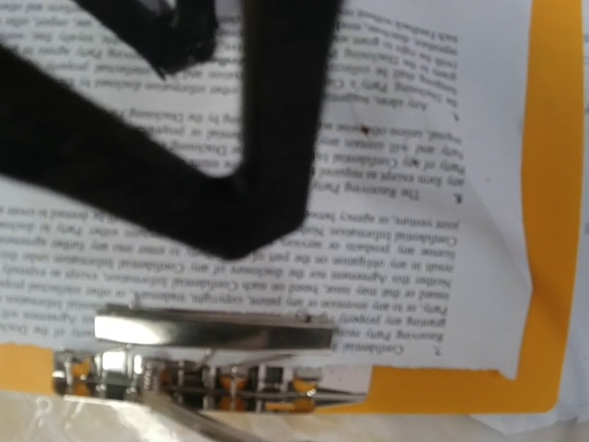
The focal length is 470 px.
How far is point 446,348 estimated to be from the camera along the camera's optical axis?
14.2 cm

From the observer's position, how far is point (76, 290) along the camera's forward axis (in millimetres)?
126

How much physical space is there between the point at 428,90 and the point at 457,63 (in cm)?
1.5

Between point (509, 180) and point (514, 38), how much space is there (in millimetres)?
47

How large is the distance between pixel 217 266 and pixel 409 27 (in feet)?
0.299

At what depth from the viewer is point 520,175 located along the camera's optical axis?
0.467 ft

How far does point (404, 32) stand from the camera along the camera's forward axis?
5.25 inches

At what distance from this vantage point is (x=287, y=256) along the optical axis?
133 millimetres

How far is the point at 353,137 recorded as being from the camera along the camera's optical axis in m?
0.132

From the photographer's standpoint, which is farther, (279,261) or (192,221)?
(279,261)

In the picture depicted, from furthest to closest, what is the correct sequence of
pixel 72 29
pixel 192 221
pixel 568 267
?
pixel 568 267 > pixel 72 29 > pixel 192 221

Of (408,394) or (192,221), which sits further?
(408,394)

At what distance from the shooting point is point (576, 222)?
0.147 m

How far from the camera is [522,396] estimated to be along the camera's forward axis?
14.7 centimetres

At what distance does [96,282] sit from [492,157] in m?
0.125

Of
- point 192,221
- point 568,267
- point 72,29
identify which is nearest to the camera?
point 192,221

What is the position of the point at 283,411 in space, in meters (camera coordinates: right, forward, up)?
(-0.002, 0.137, -0.058)

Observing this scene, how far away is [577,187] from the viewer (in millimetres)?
146

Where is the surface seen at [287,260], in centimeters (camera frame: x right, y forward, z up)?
(-0.1, 13.3, -1.1)

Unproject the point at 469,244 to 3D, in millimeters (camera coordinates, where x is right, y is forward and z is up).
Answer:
(56, 141, -7)

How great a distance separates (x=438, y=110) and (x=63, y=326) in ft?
0.418

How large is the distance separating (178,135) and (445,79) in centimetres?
8.2
